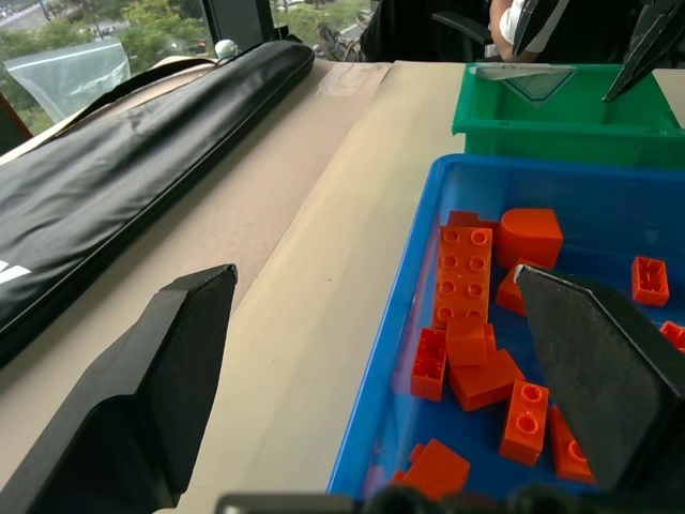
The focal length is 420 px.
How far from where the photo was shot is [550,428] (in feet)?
0.61

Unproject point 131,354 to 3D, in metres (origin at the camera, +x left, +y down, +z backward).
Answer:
(0.032, 0.015, -0.064)

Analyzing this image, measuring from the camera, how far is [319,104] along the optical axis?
0.50 m

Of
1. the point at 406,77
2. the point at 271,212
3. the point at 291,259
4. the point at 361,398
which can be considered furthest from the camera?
the point at 406,77

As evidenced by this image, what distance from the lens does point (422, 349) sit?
20.8 cm

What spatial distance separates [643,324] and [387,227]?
0.26 m

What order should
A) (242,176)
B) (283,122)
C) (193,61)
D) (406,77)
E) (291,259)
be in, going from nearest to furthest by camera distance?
(291,259) → (242,176) → (283,122) → (406,77) → (193,61)

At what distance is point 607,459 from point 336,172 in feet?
1.12

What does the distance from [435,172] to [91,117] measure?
1.449ft

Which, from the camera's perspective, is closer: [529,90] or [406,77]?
[529,90]

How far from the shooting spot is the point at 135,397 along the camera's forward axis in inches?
2.29

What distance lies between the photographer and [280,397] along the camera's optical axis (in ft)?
0.73

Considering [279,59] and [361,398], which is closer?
[361,398]

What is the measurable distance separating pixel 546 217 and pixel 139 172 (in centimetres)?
32.7

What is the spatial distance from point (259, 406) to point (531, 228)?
0.19 m

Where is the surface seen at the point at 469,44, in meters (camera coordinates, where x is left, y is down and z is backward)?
(-0.334, -0.555, -1.090)

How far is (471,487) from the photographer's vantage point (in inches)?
7.02

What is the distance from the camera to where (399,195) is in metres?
0.35

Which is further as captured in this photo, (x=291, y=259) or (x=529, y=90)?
(x=529, y=90)

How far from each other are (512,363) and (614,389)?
145mm

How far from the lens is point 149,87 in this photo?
1.888ft

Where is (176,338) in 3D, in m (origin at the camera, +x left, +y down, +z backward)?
(0.027, 0.013, -0.068)

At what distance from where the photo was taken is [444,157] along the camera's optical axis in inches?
10.86
